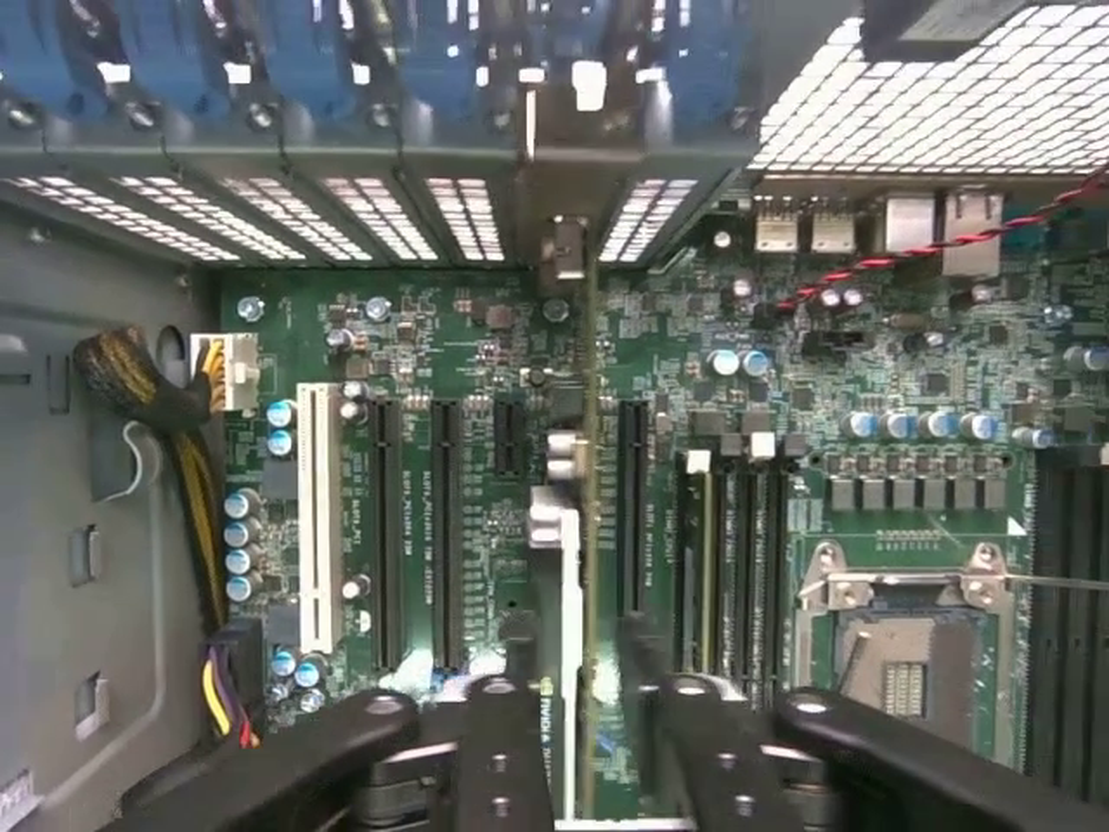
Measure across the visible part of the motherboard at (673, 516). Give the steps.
Real size: about 27.3 cm
Edges: (227, 560), (1035, 481)
Apparent size = sqrt((1035 - 227)^2 + (560 - 481)^2) = 812 px
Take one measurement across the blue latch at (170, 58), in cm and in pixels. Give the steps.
Real size: about 1.4 cm
Edges: (131, 68), (219, 47)
Apparent size = sqrt((219 - 131)^2 + (68 - 47)^2) = 90 px
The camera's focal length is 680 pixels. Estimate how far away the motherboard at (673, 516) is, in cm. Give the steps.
Depth = focal length * real size / apparent size = 680 * 27.3 / 812 = 22.9 cm
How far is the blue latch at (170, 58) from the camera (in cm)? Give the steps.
Depth = focal length * real size / apparent size = 680 * 1.4 / 90 = 10.6 cm
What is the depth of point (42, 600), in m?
0.15
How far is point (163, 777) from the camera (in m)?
0.17
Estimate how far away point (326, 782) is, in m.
0.08
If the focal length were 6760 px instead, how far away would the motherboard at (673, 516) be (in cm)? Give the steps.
Depth = focal length * real size / apparent size = 6760 * 27.3 / 812 = 227.3 cm
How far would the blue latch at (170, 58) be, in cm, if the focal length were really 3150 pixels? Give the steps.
Depth = focal length * real size / apparent size = 3150 * 1.4 / 90 = 49.0 cm
